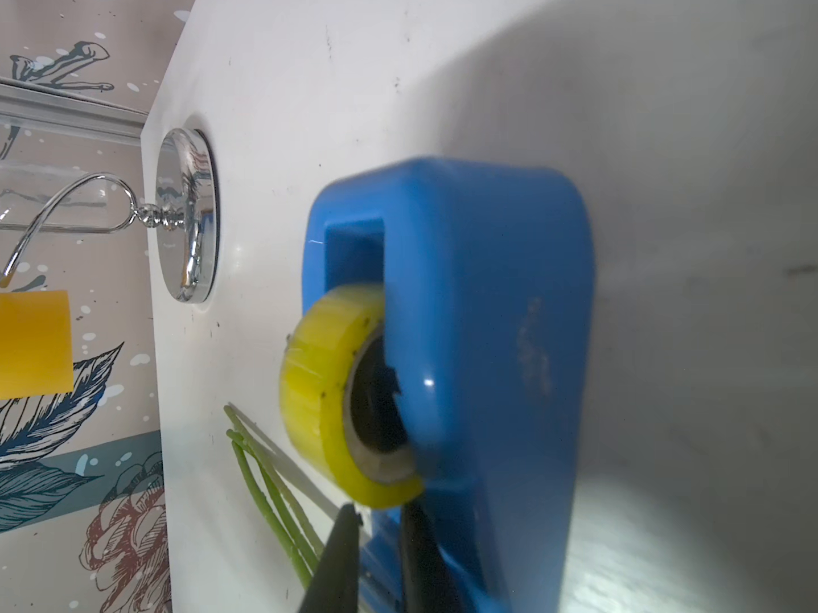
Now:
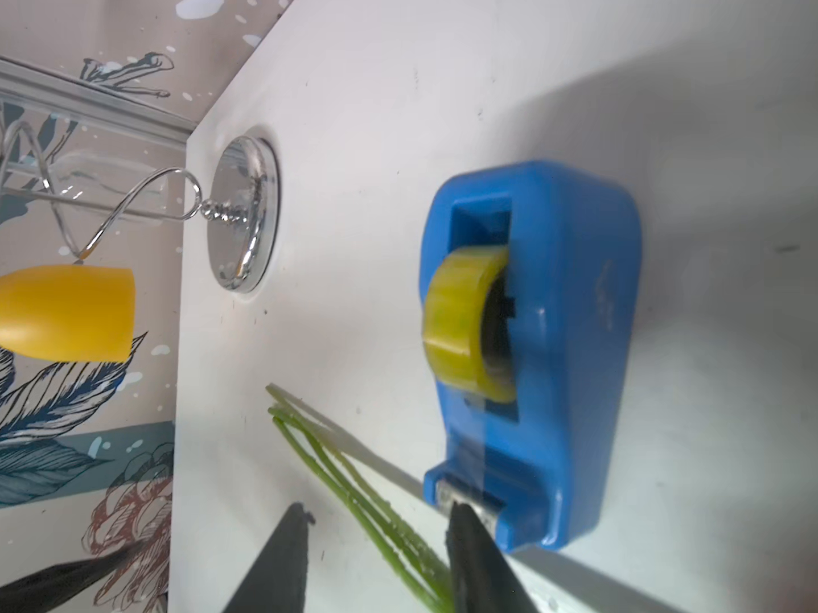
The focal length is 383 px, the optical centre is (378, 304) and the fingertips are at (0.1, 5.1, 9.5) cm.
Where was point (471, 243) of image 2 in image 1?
[351, 279]
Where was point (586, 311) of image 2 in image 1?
[502, 378]
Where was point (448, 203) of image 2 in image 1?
[321, 224]
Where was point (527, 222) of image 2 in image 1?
[404, 257]
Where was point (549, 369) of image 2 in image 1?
[452, 467]
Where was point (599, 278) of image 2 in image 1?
[522, 324]
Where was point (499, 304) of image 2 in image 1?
[379, 375]
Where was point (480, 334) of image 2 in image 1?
[348, 424]
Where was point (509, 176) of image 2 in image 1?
[383, 187]
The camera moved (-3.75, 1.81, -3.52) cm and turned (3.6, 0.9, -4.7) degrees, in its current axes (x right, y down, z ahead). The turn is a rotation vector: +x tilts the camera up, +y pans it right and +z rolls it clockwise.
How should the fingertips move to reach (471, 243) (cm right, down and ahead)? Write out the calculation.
Same point in image 1: (351, 279)
Lens distortion: small
With the camera's turn undone = (351, 279) rotated by (-3.6, -0.9, 4.7) degrees = (346, 301)
Parallax in x = 346 - 471 = -125 px
Pixels from centre = 346 - 378 = -32 px
Depth = (focal length * move right - pixels from centre * move ahead) / parallax = (383 * (-3.75) - (-32) * (-3.52)) / (-125) = (-1436.25 - 112.64) / (-125) = -1548.89 / (-125) = 12.4 cm
Right of the camera = (x - centre x) * depth / focal length = (471 - 378) * 12.4 / 383 = 3.0 cm
Down from the camera = (y - centre y) * depth / focal length = (243 - 304) * 12.4 / 383 = -2.0 cm
Offset = (right, down, depth) - fingertips = (3.0, -2.0, 12.4) - (0.1, 5.1, 9.5) = (2.9, -7.1, 2.9) cm
Would the fingertips close on that exact spot? no
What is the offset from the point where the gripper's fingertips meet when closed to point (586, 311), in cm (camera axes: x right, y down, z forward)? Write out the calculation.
Same point in image 1: (502, 378)
Lens distortion: small
With the camera's turn undone = (502, 378) rotated by (-3.6, -0.9, 4.7) degrees = (490, 413)
Parallax in y = 413 - 311 = 102 px
Pixels from centre = 413 - 304 = 109 px
Depth = (focal length * move down - pixels from centre * move ahead) / parallax = (383 * 1.81 - 109 * (-3.52)) / 102 = (693.23 - (-383.68)) / 102 = 1076.91 / 102 = 10.6 cm
Right of the camera = (x - centre x) * depth / focal length = (586 - 378) * 10.6 / 383 = 5.8 cm
Down from the camera = (y - centre y) * depth / focal length = (311 - 304) * 10.6 / 383 = 0.2 cm
Offset = (right, down, depth) - fingertips = (5.8, 0.2, 10.6) - (0.1, 5.1, 9.5) = (5.7, -4.9, 1.1) cm
Would the fingertips close on that exact spot? no
